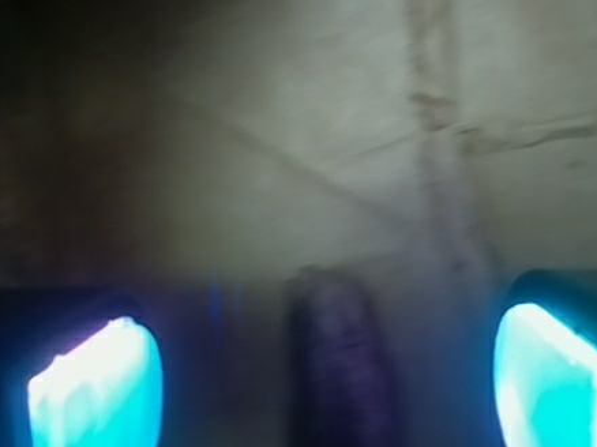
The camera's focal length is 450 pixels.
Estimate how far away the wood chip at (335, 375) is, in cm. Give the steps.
Real span ≈ 2.1 cm
Edge pixels: (290, 376), (395, 374)
Span in pixels = √((395 − 290)² + (376 − 374)²) = 105 px
Depth = focal length × real span ÷ span in pixels = 450 × 2.1 ÷ 105 = 9.0 cm
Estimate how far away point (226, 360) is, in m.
0.095
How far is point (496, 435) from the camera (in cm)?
8.3
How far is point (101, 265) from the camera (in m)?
0.099
